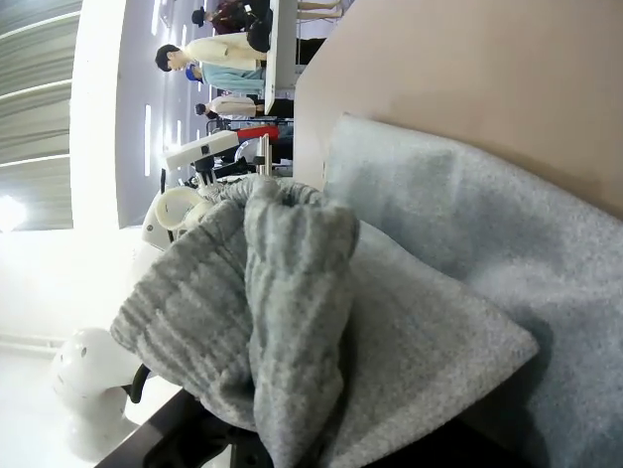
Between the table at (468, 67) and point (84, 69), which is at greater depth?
That's point (84, 69).

